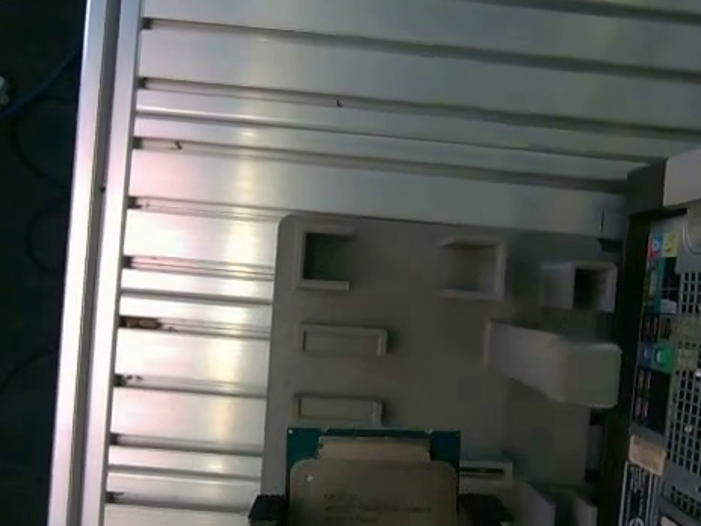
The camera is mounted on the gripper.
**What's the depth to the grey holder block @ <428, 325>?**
39.6 cm

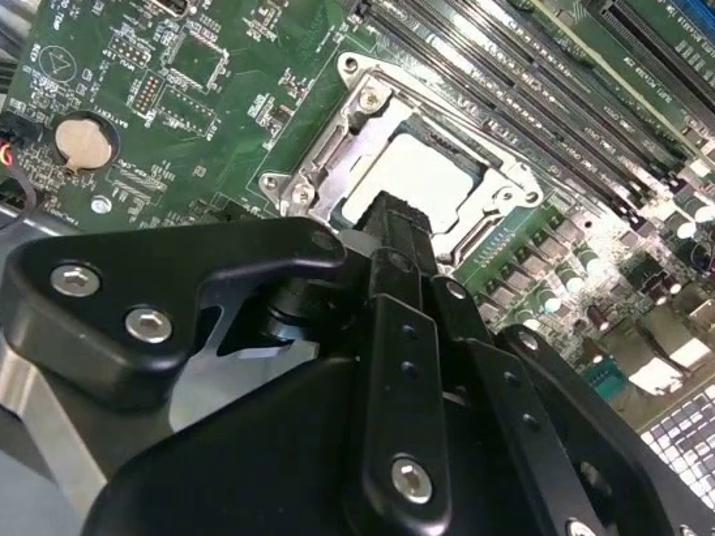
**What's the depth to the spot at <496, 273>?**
24.3 cm

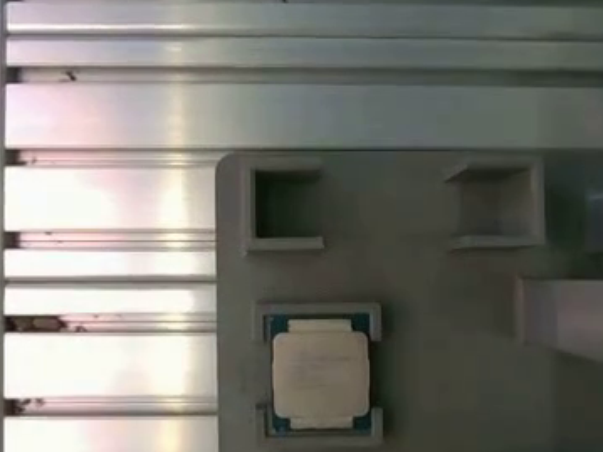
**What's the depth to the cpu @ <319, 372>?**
29.5 cm

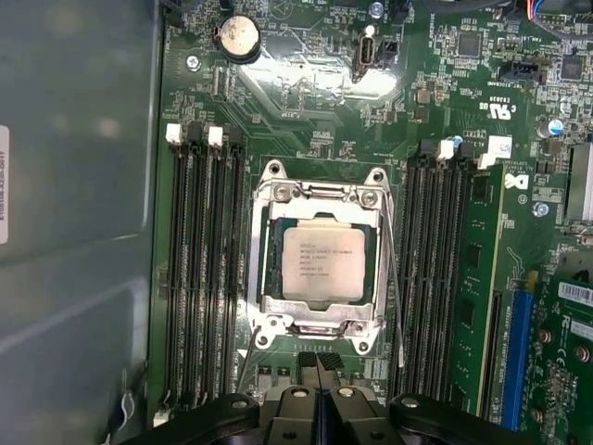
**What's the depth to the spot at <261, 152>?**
19.9 cm

